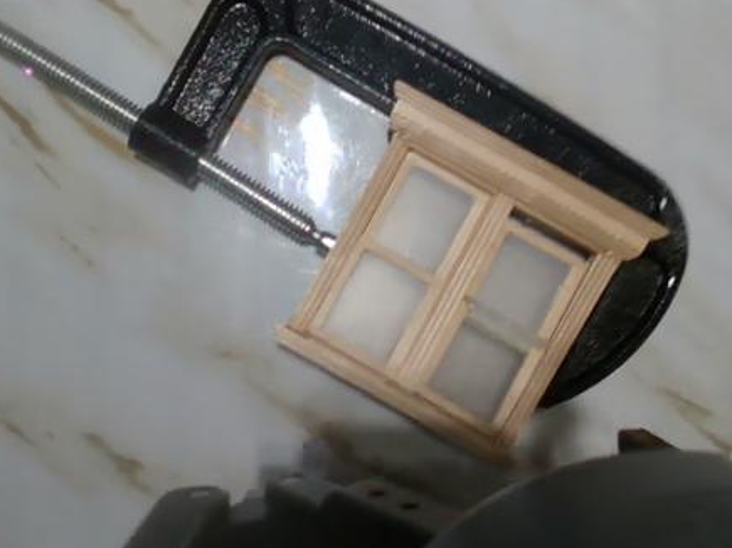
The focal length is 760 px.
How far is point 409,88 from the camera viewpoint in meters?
0.393

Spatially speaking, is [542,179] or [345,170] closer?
[542,179]

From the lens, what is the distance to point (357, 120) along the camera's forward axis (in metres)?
0.427

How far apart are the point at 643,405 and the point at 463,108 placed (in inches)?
7.70

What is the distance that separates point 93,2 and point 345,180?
171 mm

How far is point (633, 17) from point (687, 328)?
0.582ft

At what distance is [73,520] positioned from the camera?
0.416m

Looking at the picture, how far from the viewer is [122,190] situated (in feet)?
1.380

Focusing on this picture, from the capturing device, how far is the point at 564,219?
1.325 feet

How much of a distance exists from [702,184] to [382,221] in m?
0.183

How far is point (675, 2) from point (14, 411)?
43.2cm

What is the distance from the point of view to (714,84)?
0.435 meters

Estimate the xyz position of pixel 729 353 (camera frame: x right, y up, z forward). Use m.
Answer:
(0.205, -0.045, 0.439)

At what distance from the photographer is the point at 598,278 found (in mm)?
407

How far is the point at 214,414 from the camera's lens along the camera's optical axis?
42.2 cm

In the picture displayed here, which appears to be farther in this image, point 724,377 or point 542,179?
point 724,377

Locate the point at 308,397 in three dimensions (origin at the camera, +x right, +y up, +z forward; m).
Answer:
(-0.032, -0.069, 0.425)

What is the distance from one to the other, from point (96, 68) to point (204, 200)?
9.5 cm

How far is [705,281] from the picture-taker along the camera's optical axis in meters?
0.438

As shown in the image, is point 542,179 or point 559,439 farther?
point 559,439

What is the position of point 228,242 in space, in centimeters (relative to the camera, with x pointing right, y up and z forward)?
(-7.7, 1.7, 42.3)
